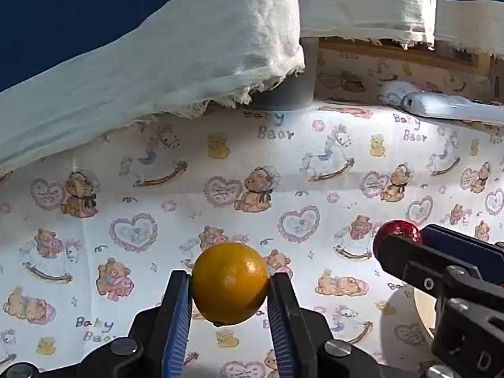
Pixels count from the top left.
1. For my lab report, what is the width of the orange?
1.0in
